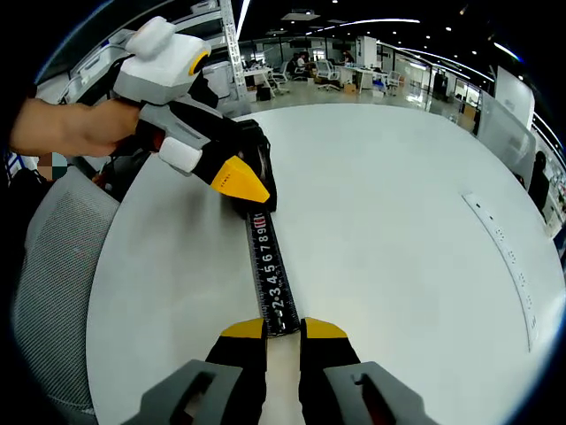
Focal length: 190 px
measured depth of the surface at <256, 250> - 5.7 in
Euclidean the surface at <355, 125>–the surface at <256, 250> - 14.0 in
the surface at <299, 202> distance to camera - 8.1 in
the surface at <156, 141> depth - 5.0 in
